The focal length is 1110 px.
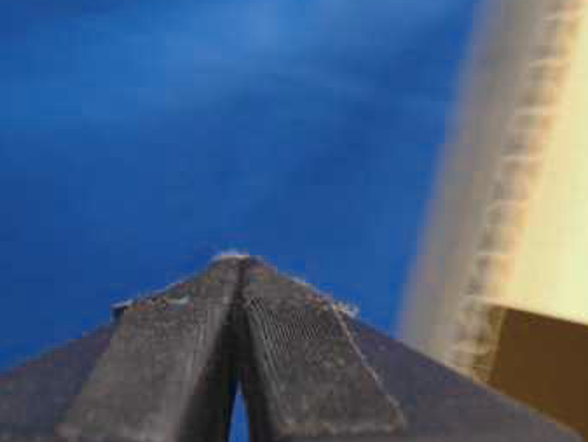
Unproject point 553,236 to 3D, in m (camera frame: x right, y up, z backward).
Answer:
(0.058, -0.004, -0.253)

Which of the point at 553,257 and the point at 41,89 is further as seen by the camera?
the point at 41,89

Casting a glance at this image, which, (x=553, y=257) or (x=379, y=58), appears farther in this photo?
(x=379, y=58)

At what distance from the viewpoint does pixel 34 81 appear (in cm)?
35.3

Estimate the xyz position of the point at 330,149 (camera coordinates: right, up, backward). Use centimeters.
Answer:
(1.2, 2.3, -35.4)

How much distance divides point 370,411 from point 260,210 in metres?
0.27

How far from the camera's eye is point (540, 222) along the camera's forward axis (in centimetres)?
25.3

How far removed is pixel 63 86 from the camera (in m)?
0.35

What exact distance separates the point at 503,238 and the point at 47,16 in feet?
0.58

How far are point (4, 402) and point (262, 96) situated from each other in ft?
0.90

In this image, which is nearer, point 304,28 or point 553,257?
point 553,257

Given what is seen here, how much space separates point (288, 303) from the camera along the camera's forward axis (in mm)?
126

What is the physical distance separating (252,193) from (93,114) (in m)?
0.06

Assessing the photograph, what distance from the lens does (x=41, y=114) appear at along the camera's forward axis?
352 millimetres

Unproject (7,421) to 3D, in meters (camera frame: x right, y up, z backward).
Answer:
(-0.021, -0.015, -0.080)

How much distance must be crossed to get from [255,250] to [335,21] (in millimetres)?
77

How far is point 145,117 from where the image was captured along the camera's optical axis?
0.35m

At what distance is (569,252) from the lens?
0.828 feet

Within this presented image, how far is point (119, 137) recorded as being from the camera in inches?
13.88

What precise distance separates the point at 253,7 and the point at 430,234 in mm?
91

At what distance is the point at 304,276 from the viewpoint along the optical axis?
0.35 m
